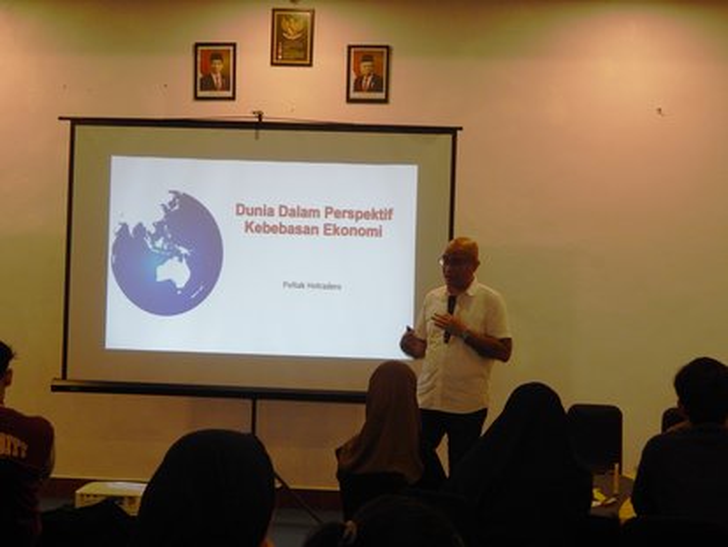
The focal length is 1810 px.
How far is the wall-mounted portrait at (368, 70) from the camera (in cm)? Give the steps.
Opposite edges: (368, 45), (368, 103)
Real span ≈ 35.5 cm
Apparent span = 103 - 45 = 58 px
Distance from the camera = focal length * real span / apparent span = 1810 * 35.5 / 58 = 1107.8 cm
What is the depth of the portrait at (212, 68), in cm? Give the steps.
Opposite edges: (214, 42), (214, 100)
Real span ≈ 35.3 cm
Apparent span = 100 - 42 = 58 px
Distance from the camera = focal length * real span / apparent span = 1810 * 35.3 / 58 = 1101.6 cm
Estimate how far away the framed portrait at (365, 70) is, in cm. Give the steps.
Opposite edges: (368, 45), (368, 103)
Real span ≈ 35.5 cm
Apparent span = 103 - 45 = 58 px
Distance from the camera = focal length * real span / apparent span = 1810 * 35.5 / 58 = 1107.8 cm
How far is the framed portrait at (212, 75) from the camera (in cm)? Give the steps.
Opposite edges: (214, 42), (214, 100)
Real span ≈ 35.4 cm
Apparent span = 100 - 42 = 58 px
Distance from the camera = focal length * real span / apparent span = 1810 * 35.4 / 58 = 1104.7 cm
